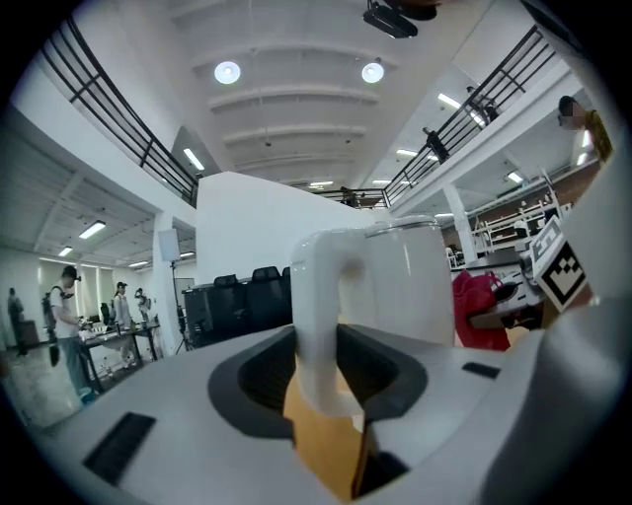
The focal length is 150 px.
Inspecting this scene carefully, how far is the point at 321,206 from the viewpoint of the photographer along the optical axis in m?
3.323

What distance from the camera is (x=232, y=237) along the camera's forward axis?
2.879 metres

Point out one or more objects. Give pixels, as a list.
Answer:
- handle (320, 326)

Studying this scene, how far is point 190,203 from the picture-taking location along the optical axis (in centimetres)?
284.7

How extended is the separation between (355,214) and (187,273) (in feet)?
20.363

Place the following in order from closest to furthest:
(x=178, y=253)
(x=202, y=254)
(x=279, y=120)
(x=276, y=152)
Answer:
(x=178, y=253) < (x=202, y=254) < (x=279, y=120) < (x=276, y=152)

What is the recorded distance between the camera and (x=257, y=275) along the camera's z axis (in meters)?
1.795

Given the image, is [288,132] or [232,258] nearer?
[232,258]

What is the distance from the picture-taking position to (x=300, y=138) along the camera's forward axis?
208.21 inches

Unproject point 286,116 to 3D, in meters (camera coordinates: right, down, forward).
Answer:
(-1.042, -4.934, 4.238)

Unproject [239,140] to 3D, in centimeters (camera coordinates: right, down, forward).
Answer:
(-289.6, -428.0, 451.4)

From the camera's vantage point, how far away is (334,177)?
326.76 inches

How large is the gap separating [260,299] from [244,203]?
2253 millimetres

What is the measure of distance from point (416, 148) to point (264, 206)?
763.2 centimetres

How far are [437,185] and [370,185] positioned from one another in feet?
19.540

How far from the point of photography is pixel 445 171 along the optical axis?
276.5 cm

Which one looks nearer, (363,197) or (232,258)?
(232,258)

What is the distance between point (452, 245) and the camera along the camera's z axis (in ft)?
22.403
